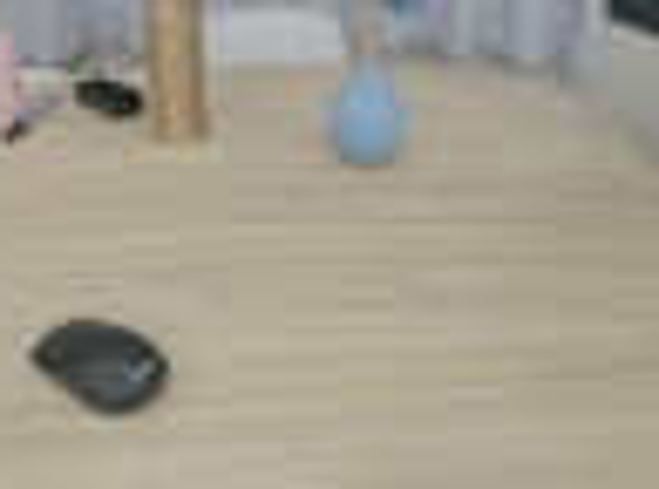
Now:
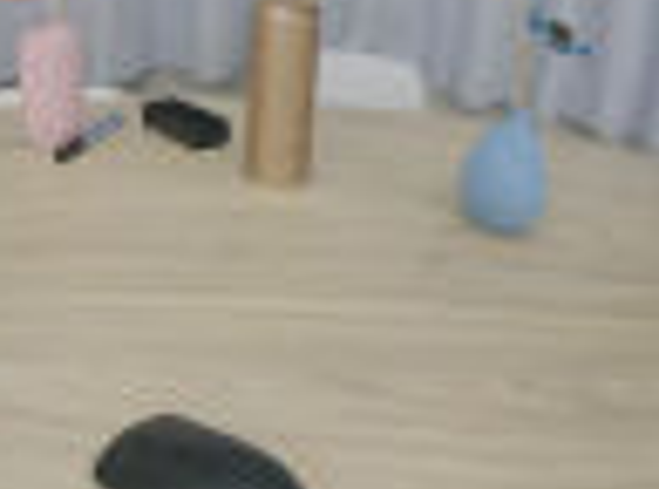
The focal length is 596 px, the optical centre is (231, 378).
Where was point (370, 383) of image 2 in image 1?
[229, 286]
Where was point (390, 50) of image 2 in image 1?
[308, 5]
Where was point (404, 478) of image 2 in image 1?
[244, 348]
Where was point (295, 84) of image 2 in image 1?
[184, 63]
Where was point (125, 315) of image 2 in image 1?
[56, 256]
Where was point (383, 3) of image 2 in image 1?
out of view
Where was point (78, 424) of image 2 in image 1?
[20, 330]
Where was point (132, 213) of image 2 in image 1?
[64, 179]
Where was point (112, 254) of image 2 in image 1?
[47, 213]
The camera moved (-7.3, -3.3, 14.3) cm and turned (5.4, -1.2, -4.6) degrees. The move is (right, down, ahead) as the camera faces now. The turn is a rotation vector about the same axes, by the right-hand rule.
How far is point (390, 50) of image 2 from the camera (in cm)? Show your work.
In image 1: (308, 5)
Lens distortion: too large to triangulate
Depth by eye ≈ 110.0 cm
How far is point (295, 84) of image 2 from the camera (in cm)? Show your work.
In image 1: (184, 63)
Lens distortion: too large to triangulate
Depth by eye ≈ 49.3 cm
